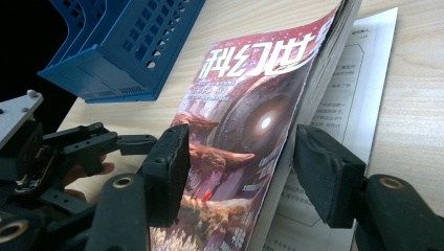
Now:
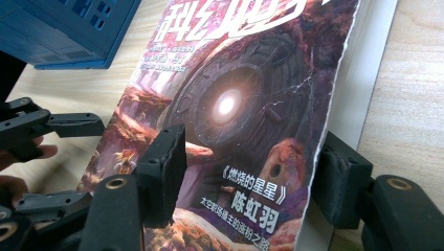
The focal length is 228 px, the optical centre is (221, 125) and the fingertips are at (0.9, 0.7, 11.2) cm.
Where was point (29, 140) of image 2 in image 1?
[98, 157]
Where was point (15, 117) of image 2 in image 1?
[90, 138]
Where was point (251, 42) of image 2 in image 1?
[284, 78]
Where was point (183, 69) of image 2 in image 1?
[227, 98]
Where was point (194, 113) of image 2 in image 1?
[240, 132]
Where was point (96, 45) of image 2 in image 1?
[149, 82]
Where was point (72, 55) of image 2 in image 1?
[125, 90]
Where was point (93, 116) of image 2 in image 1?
[151, 137]
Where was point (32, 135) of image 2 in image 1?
[102, 152]
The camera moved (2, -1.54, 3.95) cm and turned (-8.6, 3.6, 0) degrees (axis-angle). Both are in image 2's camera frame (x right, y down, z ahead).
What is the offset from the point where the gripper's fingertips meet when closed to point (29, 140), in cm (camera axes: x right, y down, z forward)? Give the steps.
In image 1: (98, 157)
Lens distortion: small
With the camera's turn undone = (98, 157) rotated by (8.6, -3.6, 0) degrees = (80, 123)
Shift in x = 80 - 29 = 51 px
Pixels from centre = 80 - 221 = -141 px
Depth = (focal length × move right - pixels from centre × move ahead) / shift = (228 × 2 - (-141) × 3.95) / 51 = (456 - (-556.95)) / 51 = 1012.95 / 51 = 19.9 cm
Right of the camera ≈ -16.9 cm
Down from the camera ≈ 1.4 cm
From the fingertips = (right, down, depth) - fingertips = (-16.9, 1.4, 19.9) - (0.9, 0.7, 11.2) = (-17.8, 0.7, 8.7) cm
If I closed now, would that point be between the fingertips? no
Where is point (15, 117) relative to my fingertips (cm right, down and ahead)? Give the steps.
In image 1: (90, 138)
Lens distortion: small
With the camera's turn undone = (90, 138) rotated by (8.6, -3.6, 0) degrees = (70, 104)
Shift in x = 70 - 15 = 55 px
Pixels from centre = 70 - 221 = -151 px
Depth = (focal length × move right - pixels from centre × move ahead) / shift = (228 × 2 - (-151) × 3.95) / 55 = (456 - (-596.45)) / 55 = 1052.45 / 55 = 19.1 cm
Right of the camera ≈ -17.5 cm
Down from the camera ≈ -0.6 cm
From the fingertips = (right, down, depth) - fingertips = (-17.5, -0.6, 19.1) - (0.9, 0.7, 11.2) = (-18.4, -1.3, 7.9) cm
If I closed now, would that point be between the fingertips? no
